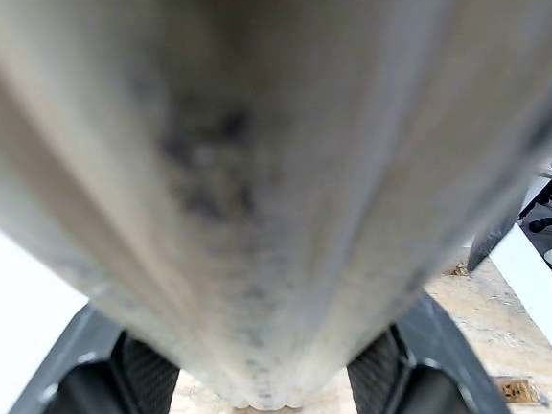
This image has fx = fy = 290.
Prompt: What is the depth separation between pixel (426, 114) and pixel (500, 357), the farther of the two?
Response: 10.4 cm

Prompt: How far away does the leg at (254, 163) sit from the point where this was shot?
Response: 3.5 cm

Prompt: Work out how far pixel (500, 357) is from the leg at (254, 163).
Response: 17.1 cm

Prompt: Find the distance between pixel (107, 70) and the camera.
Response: 3.2 cm

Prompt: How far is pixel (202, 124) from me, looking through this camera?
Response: 3.3 cm

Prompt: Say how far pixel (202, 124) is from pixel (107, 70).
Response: 1.1 cm

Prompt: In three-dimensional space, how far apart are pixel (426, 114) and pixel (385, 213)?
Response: 1.3 cm

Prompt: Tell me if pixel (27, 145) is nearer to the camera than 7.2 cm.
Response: Yep

